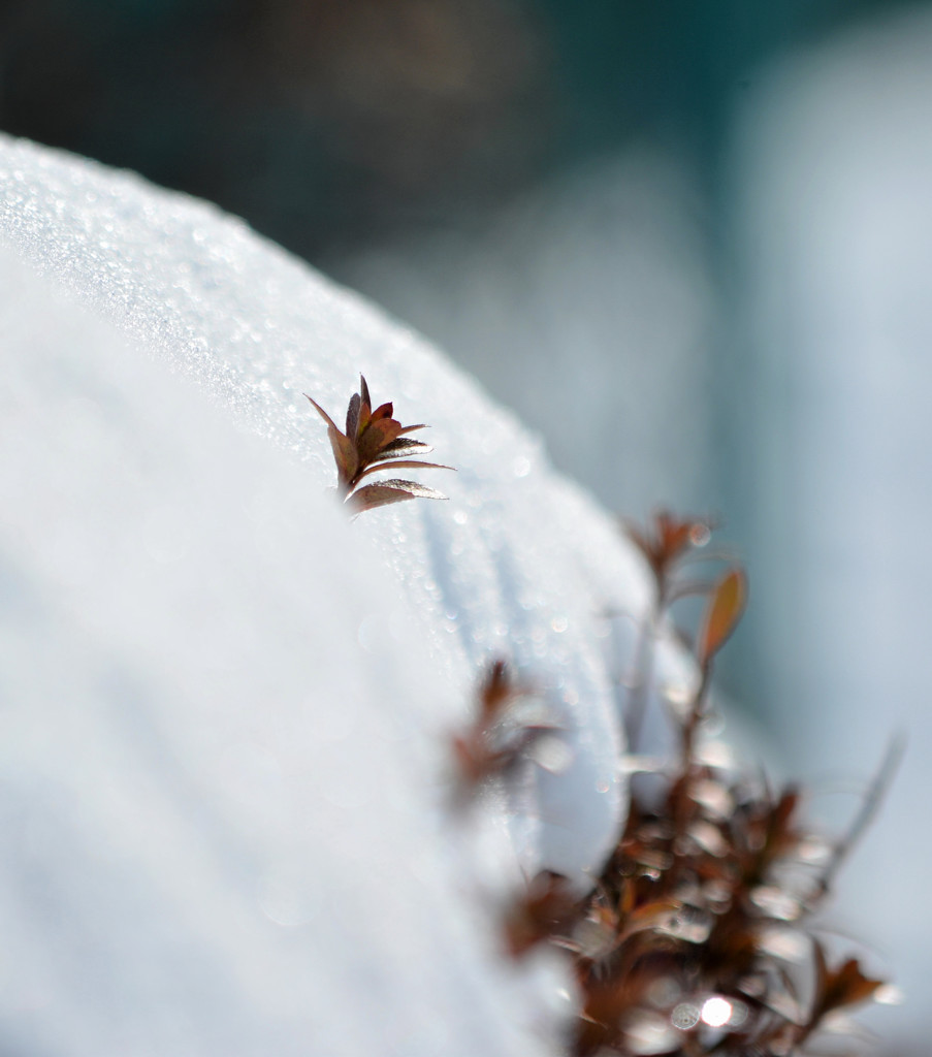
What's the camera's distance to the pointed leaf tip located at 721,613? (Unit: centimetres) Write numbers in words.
Thirty-four centimetres.
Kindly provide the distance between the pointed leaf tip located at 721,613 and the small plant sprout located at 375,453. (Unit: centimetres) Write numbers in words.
Eleven centimetres.
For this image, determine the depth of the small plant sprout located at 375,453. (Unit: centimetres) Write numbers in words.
Twenty-seven centimetres.
